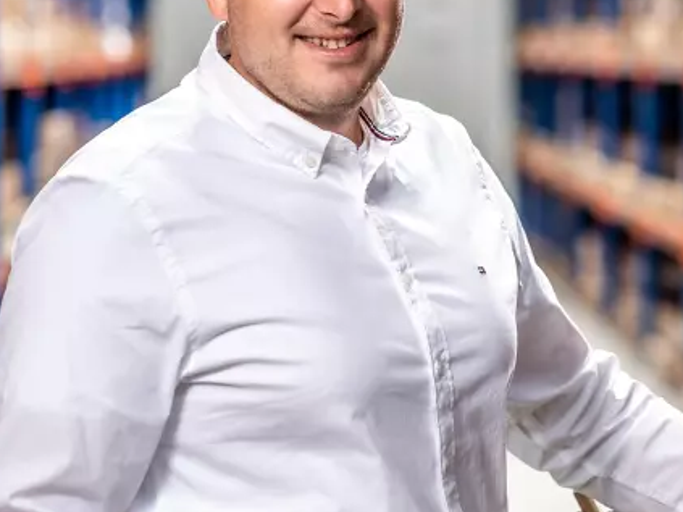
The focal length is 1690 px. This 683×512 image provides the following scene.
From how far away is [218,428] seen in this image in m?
1.65

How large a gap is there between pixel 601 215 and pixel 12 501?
8799mm

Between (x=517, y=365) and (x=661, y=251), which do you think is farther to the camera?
(x=661, y=251)

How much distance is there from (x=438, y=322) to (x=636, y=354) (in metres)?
6.73

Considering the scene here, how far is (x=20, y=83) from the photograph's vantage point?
6663 mm

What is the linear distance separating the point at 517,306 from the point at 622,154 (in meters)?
7.58

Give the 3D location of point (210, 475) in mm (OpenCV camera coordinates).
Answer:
(-127, 214, 1663)

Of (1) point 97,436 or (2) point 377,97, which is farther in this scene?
(2) point 377,97

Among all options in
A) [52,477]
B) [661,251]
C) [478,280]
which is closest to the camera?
[52,477]

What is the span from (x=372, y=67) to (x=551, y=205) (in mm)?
10821

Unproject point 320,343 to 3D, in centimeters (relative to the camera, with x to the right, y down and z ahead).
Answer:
(-2, 9, 166)

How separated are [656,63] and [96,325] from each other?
6436mm

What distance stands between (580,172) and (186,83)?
826cm

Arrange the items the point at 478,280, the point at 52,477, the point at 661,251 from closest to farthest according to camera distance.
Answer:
the point at 52,477 < the point at 478,280 < the point at 661,251

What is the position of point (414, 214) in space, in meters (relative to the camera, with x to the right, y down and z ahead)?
(0.08, -0.05, 1.84)

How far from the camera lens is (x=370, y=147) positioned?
5.99ft

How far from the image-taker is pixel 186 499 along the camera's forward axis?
1668 millimetres

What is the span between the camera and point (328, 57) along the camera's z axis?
1698mm

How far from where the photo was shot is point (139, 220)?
1.62m

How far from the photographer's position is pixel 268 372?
1.64 meters

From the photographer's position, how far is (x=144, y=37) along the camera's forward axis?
13.3 metres

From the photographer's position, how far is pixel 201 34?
1268 cm
